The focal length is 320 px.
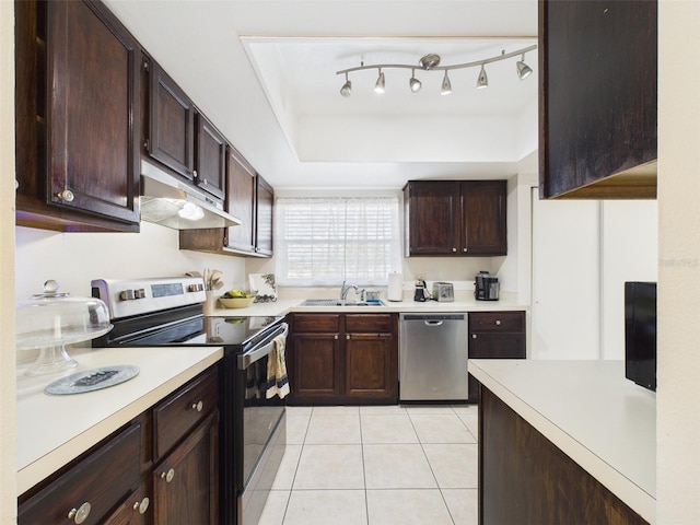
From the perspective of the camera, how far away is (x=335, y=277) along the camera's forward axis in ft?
11.5

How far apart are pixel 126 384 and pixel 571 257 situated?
3.47m

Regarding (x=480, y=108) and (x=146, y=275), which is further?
(x=480, y=108)

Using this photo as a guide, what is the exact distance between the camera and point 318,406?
286 cm

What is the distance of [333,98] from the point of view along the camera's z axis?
2.45 metres

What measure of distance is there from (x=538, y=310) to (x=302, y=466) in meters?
2.45

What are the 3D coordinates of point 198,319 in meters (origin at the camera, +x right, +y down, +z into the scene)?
(-0.95, 0.36, 2.04)

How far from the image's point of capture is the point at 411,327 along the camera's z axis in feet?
9.30

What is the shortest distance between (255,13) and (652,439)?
1711 mm

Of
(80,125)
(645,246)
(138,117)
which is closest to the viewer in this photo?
(80,125)

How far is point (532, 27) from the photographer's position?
4.33 feet

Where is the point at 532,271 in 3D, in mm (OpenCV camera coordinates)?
(1710, 87, 3039)

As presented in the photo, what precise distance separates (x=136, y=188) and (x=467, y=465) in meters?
2.33

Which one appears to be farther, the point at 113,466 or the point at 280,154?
the point at 280,154

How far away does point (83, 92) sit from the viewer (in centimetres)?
102

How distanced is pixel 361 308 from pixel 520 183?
1883mm

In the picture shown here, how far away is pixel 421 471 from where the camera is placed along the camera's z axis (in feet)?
6.40

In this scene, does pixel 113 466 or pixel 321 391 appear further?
pixel 321 391

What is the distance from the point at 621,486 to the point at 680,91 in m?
0.60

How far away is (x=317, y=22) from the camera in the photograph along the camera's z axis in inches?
50.5

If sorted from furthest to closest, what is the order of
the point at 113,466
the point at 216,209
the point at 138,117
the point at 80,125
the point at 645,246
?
the point at 645,246
the point at 216,209
the point at 138,117
the point at 80,125
the point at 113,466

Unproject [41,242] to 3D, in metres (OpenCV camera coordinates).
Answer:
(-1.17, -0.08, 1.22)

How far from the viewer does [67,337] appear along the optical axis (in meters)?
1.01
